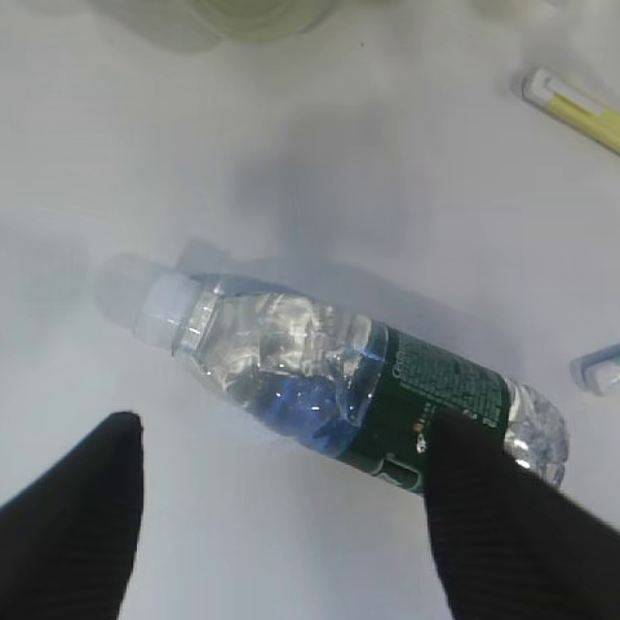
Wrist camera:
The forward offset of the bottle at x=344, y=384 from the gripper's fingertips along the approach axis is 114mm.
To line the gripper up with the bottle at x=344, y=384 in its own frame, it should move 24mm to the right and 49mm down.
